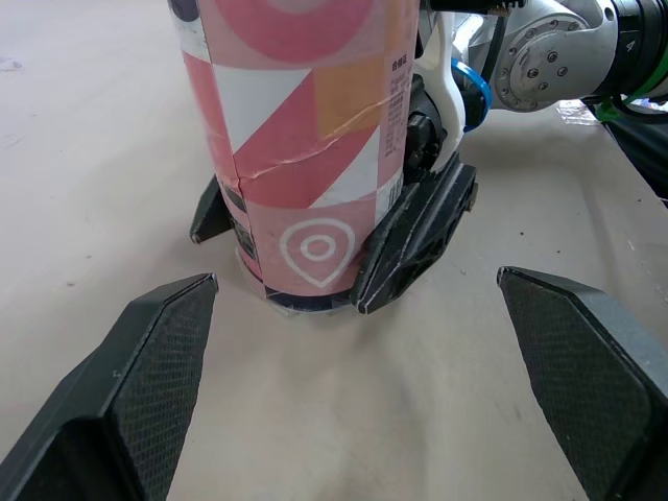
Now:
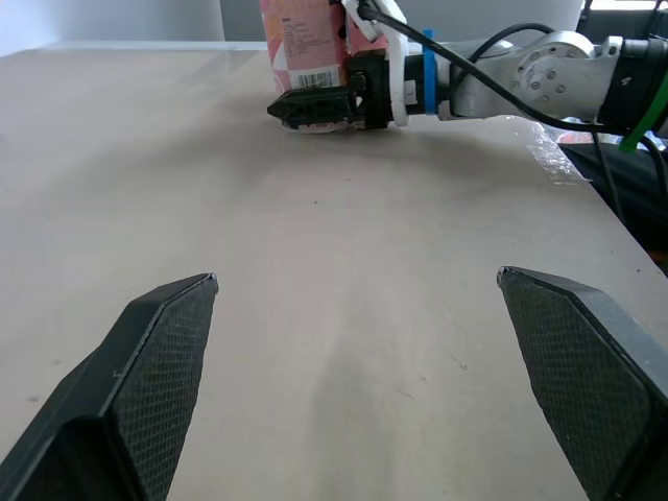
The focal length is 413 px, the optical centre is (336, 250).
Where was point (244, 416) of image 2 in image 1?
[260, 319]
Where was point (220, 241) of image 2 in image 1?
hidden
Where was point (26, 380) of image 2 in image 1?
[54, 282]
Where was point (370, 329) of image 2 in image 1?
hidden
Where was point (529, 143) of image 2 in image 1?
hidden
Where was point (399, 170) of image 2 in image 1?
hidden
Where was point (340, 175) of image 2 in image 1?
hidden
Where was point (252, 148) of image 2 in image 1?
hidden
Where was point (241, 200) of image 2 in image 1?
hidden
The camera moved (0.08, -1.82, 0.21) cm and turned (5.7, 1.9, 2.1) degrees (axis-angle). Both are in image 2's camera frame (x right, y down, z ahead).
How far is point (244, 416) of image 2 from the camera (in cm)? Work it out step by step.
Match in image 1: (260, 319)
Lens distortion: small
Without the rotation = (260, 319) rotated by (-5.7, -1.9, -2.1) degrees = (247, 366)
Parallax in y = 366 - 416 = -50 px
Pixels from centre = 366 - 250 = 116 px
Depth = (focal length * move down - pixels from centre * move ahead) / parallax = (413 * (-1.82) - 116 * 0.21) / (-50) = (-751.66 - 24.36) / (-50) = -776.02 / (-50) = 15.5 cm
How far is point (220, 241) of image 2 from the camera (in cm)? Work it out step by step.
Match in image 1: hidden, so can't triangulate
Depth: about 24.4 cm
